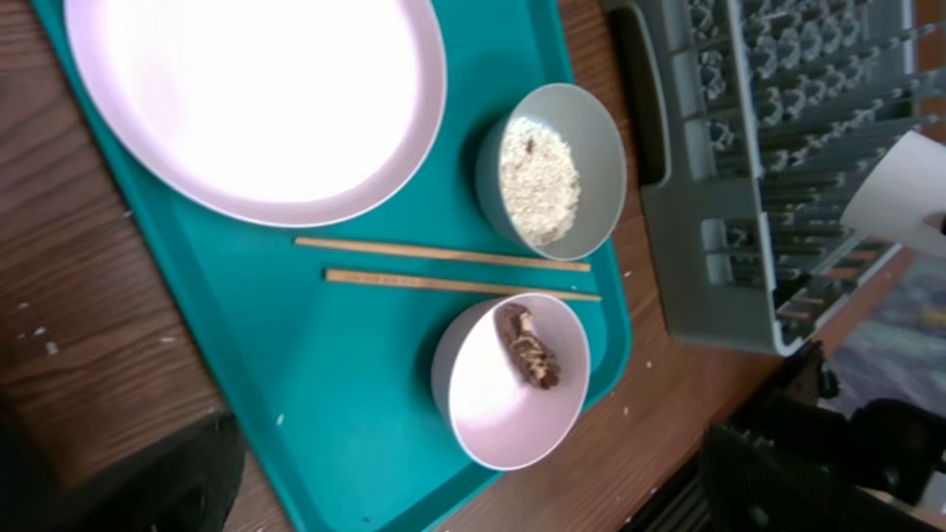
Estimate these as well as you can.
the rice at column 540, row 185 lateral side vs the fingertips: right
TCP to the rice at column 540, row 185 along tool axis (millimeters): 280
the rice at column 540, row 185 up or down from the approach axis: down
